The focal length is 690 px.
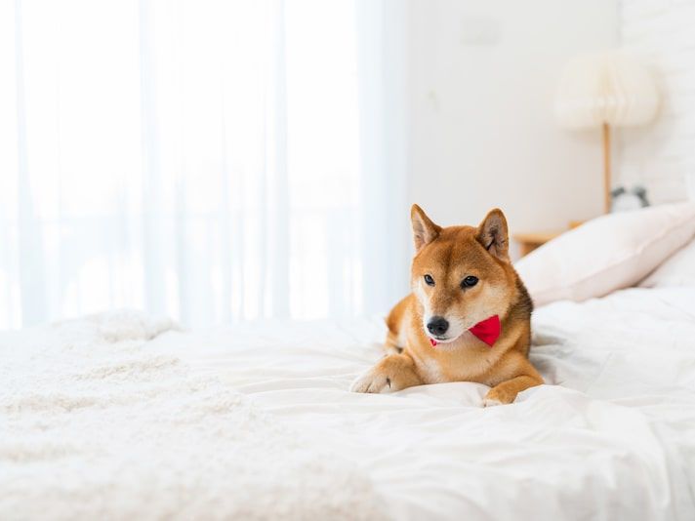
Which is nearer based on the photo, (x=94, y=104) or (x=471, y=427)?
(x=471, y=427)

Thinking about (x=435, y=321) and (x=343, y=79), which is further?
(x=343, y=79)

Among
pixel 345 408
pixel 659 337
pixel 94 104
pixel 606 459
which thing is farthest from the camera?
pixel 94 104

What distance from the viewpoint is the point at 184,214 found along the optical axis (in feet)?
10.4

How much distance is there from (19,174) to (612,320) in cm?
238

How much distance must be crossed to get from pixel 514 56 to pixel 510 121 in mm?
347

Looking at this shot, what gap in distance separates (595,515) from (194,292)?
2.53 m

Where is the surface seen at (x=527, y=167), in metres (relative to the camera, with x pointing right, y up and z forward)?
(0.99, 0.51, 3.80)

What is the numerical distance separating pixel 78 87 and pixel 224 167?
702mm

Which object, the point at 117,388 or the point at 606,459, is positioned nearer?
the point at 606,459

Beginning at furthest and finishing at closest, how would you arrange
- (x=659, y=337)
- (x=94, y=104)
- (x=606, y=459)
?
(x=94, y=104) → (x=659, y=337) → (x=606, y=459)

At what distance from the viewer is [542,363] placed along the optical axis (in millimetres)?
1655

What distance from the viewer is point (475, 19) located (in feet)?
11.8

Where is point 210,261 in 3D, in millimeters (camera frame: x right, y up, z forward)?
(-643, -7, 3255)

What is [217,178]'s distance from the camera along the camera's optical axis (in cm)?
323

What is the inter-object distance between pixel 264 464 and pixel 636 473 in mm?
545

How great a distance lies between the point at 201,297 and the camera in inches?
128

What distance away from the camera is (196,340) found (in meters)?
1.88

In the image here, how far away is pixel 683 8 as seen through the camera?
336cm

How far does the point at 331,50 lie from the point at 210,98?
0.65 meters

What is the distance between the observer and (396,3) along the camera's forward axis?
11.1ft

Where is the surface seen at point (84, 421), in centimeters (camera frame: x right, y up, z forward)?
(-43, -27, 115)

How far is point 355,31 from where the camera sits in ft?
11.1
